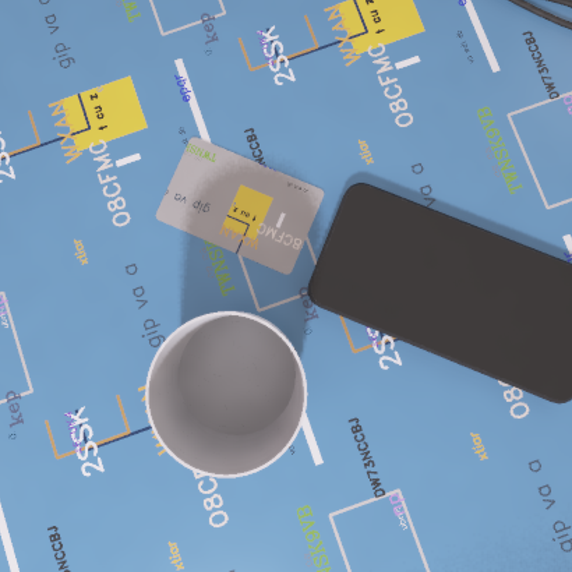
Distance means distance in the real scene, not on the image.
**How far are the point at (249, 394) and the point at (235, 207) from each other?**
around 106 millimeters

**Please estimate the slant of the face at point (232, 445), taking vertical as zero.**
around 2 deg

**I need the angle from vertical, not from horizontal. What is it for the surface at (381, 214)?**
around 90 deg

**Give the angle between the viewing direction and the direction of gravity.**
around 2 deg

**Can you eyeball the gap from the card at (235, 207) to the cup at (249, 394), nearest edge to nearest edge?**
around 28 millimeters

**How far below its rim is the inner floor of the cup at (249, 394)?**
around 66 millimeters

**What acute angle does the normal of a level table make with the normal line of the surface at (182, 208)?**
around 0 deg

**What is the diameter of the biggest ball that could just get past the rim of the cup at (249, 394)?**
around 68 millimeters

